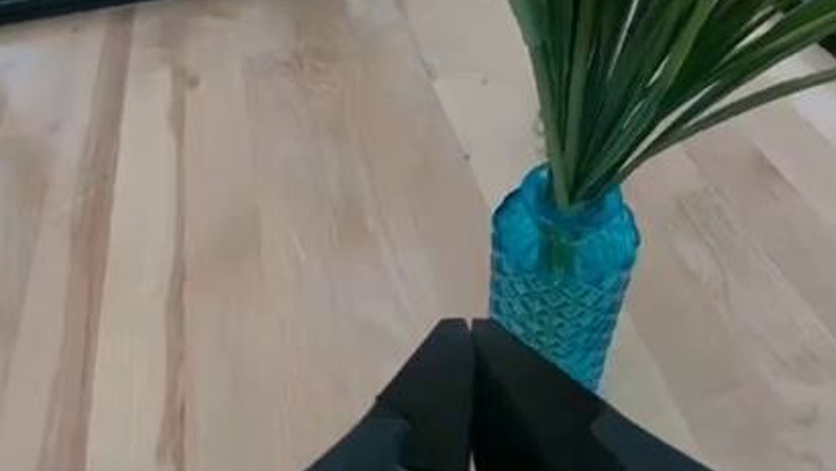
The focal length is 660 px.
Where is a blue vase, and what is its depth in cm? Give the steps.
Pixel: (563, 253)
Endpoints: (493, 255), (622, 293)
Size in pixels = √((622 − 493)² + (293 − 255)²) = 134 px
True size ≈ 4.9 cm
Depth = focal length × true size ÷ size in pixels = 660 × 4.9 ÷ 134 = 24.1 cm
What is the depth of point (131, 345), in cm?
35.9
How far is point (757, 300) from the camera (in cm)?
35.7
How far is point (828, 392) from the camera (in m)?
0.32
